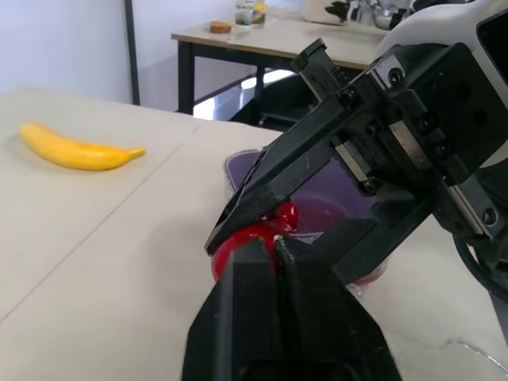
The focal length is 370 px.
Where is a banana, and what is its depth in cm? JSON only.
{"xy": [67, 152], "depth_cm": 46.7}
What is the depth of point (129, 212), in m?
0.410
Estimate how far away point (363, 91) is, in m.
0.115
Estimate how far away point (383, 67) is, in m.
0.111
